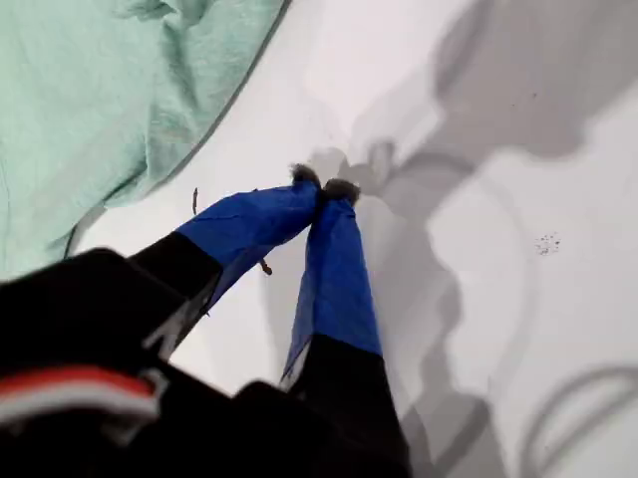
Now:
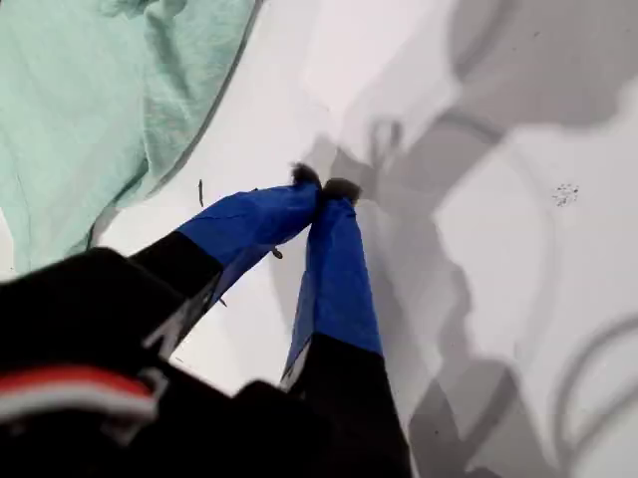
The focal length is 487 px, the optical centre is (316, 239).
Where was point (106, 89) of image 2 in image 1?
[108, 87]
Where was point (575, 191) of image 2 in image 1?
[557, 243]
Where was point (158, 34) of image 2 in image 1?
[172, 44]
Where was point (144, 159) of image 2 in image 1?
[142, 162]
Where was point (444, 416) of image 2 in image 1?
[417, 441]
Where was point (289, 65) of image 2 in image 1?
[299, 89]
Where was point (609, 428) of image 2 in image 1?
[571, 464]
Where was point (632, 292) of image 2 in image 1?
[603, 341]
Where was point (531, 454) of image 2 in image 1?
out of view
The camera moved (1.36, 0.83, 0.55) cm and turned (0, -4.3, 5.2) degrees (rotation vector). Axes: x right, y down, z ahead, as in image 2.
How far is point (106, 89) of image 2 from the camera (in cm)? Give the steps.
In image 1: (108, 87)
Lens distortion: small
Corrected for the turn = (108, 87) rotated by (0, 4.3, -5.2) degrees = (138, 109)
Parallax in x = 138 - 106 = 32 px
Pixels from centre = 138 - 316 = -178 px
Depth = (focal length · move right - pixels from centre · move ahead) / parallax = (487 · 1.36 - (-178) · 0.55) / 32 = (662.32 - (-97.9)) / 32 = 760.22 / 32 = 23.8 cm
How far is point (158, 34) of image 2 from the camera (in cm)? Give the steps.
In image 1: (172, 44)
Lens distortion: small
Corrected for the turn = (172, 44) rotated by (0, 4.3, -5.2) degrees = (194, 60)
Parallax in x = 194 - 158 = 36 px
Pixels from centre = 194 - 316 = -122 px
Depth = (focal length · move right - pixels from centre · move ahead) / parallax = (487 · 1.36 - (-122) · 0.55) / 36 = (662.32 - (-67.1)) / 36 = 729.42 / 36 = 20.3 cm
